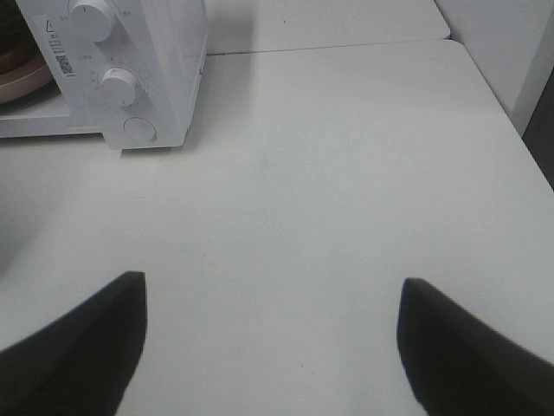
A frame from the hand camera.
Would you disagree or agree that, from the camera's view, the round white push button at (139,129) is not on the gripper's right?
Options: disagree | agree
agree
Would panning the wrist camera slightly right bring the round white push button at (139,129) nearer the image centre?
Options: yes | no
no
